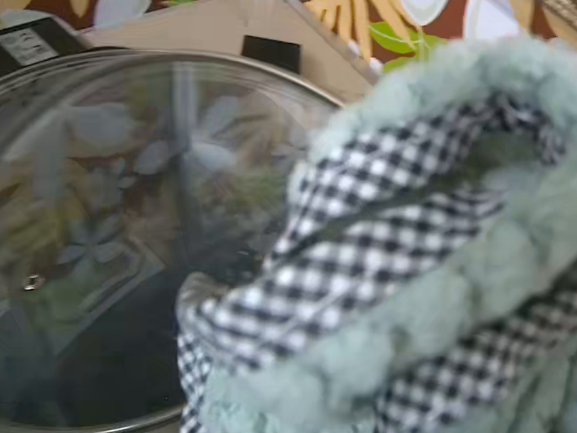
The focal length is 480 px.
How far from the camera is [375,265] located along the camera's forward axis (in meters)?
0.065

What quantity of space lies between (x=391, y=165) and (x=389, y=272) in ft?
0.046

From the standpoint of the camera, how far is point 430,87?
65 millimetres

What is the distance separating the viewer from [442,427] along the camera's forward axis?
0.216 ft

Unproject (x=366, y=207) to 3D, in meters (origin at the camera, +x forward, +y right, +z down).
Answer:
(0.068, 0.012, -0.001)

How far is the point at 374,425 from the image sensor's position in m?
0.072

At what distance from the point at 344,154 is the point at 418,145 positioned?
1.1cm

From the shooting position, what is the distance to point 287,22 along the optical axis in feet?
2.246

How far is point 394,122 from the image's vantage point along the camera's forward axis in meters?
0.067

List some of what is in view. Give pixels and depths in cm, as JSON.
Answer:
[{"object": "cloth", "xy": [437, 273], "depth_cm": 6.3}]

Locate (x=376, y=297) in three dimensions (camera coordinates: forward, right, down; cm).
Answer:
(6.5, 1.2, 1.0)

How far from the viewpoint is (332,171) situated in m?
0.070

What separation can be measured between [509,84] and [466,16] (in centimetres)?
52.6

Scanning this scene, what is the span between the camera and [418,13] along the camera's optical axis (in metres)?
0.570
